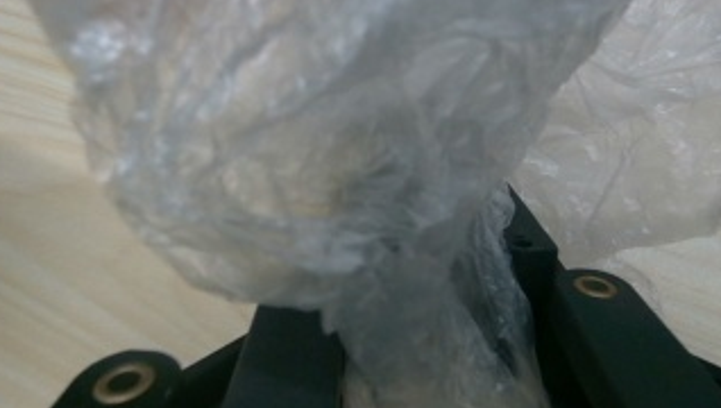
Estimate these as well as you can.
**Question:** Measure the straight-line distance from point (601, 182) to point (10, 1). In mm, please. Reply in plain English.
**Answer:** Estimated: 216 mm.

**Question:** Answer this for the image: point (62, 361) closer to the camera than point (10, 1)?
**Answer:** Yep.

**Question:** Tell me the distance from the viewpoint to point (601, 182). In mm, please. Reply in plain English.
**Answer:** Looks like 125 mm.

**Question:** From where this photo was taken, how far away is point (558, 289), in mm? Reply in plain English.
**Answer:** Roughly 73 mm.

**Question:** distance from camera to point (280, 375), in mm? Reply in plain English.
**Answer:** Roughly 60 mm from the viewpoint.

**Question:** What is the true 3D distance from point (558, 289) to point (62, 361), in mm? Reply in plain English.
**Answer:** Best guess: 134 mm.

